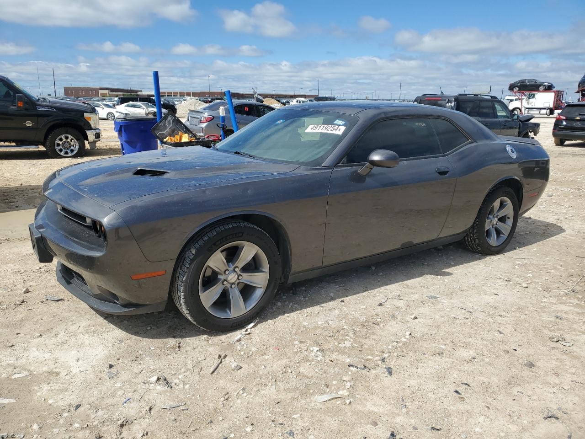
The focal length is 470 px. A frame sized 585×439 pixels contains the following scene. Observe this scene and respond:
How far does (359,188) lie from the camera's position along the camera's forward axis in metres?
3.62

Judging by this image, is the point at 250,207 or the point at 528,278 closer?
the point at 250,207

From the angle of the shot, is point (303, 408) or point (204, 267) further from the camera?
point (204, 267)

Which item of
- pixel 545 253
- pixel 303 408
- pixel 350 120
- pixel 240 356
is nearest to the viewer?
pixel 303 408

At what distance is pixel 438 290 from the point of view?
4.08 m

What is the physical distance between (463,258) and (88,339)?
3634mm

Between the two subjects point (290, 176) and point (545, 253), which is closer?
point (290, 176)

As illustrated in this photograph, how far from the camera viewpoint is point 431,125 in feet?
14.3

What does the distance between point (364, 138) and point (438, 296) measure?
57.7 inches

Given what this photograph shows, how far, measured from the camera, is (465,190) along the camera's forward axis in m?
4.41

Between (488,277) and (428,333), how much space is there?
55.4 inches

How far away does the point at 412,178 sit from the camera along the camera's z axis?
3.97 metres

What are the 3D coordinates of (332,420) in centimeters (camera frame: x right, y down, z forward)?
(21, 103, 241)

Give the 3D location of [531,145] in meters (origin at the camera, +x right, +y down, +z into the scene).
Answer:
(2.66, -0.82, 5.22)

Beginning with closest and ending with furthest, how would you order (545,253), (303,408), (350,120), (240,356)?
(303,408) → (240,356) → (350,120) → (545,253)

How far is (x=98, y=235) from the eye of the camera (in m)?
2.85

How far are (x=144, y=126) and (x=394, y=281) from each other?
18.8 ft

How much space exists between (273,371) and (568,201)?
22.7ft

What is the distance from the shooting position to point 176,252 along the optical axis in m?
2.88

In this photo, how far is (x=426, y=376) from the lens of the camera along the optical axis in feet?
9.23

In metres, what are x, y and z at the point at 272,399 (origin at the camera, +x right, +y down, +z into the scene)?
(-0.11, 0.99, 2.57)

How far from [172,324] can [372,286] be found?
1733 mm

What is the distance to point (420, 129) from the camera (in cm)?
425
